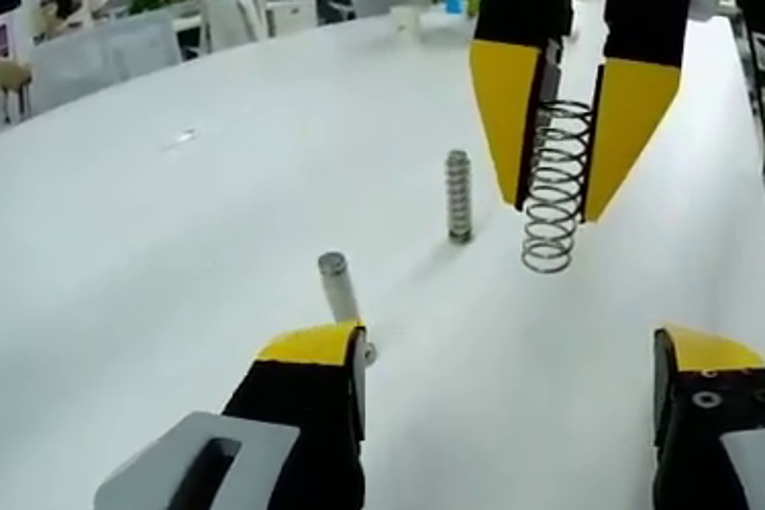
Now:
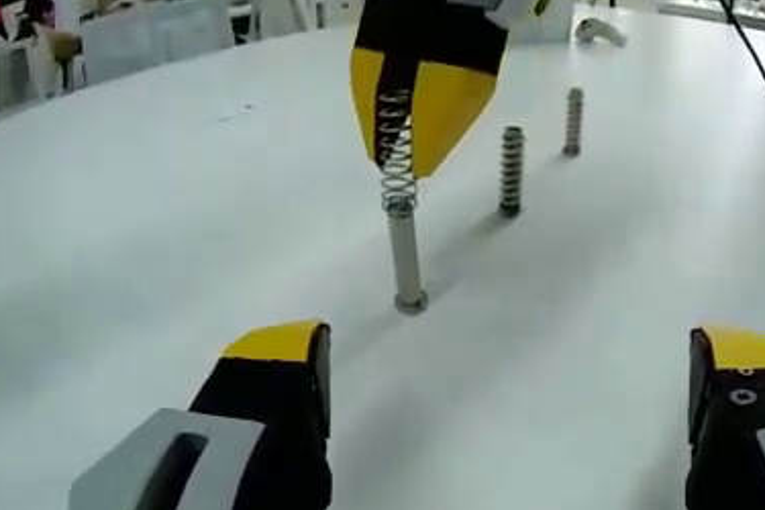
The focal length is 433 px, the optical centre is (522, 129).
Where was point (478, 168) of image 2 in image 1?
[428, 185]
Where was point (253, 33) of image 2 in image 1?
[205, 46]
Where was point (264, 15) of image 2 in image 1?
[214, 26]
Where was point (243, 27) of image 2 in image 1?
[194, 40]
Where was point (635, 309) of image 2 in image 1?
[604, 338]
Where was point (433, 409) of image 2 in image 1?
[396, 466]
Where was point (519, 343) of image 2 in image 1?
[481, 387]
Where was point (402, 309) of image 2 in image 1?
hidden
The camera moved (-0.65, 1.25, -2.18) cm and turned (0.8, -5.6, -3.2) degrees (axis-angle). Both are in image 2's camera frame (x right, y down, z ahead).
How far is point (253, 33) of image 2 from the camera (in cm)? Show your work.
Match in image 1: (205, 46)
Lens distortion: too large to triangulate
Depth by eye ≈ 237.5 cm
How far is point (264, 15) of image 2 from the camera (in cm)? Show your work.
Match in image 1: (214, 26)
Lens distortion: too large to triangulate
Depth by eye ≈ 236.1 cm
